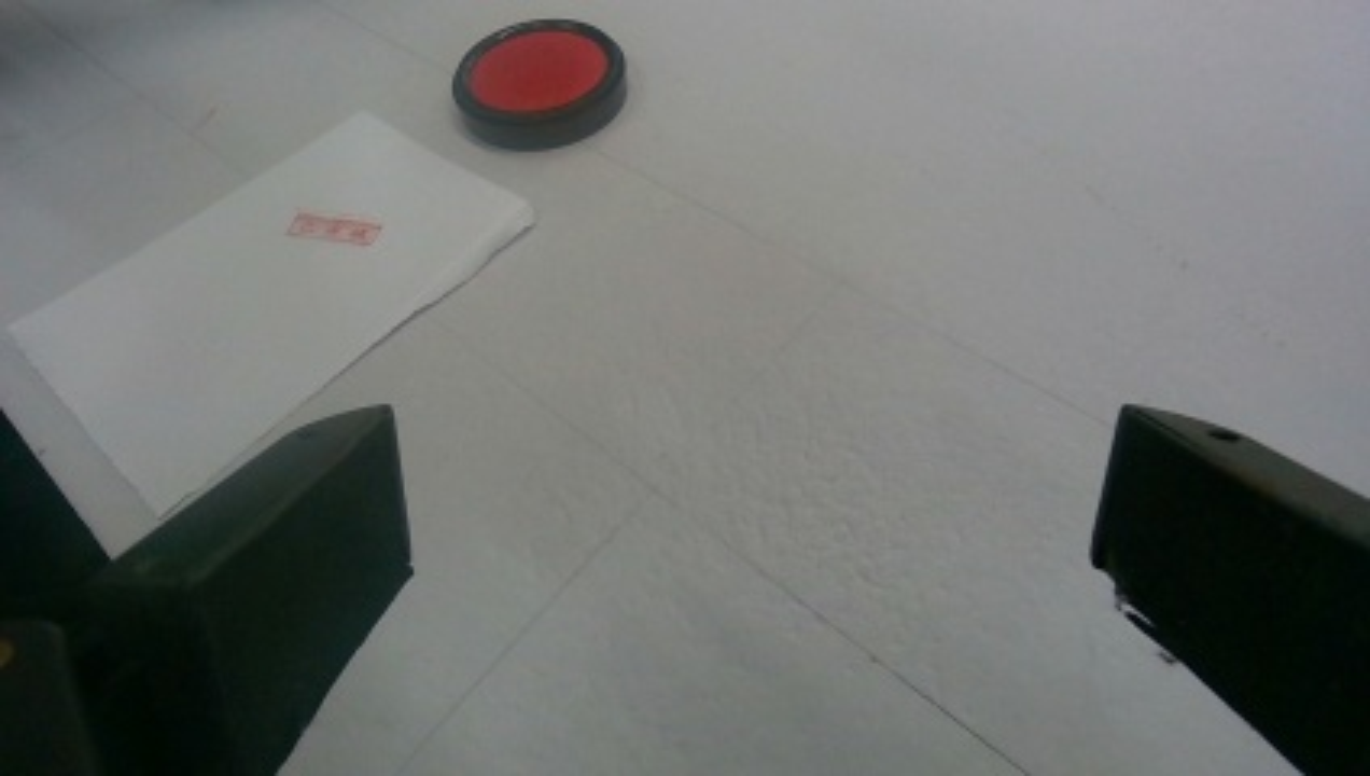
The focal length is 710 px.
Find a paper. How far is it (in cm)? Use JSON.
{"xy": [266, 302], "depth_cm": 23.6}
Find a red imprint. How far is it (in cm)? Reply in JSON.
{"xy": [334, 231], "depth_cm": 25.2}
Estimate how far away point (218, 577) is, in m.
0.057
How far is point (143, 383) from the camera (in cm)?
22.1
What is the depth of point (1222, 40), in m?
0.276
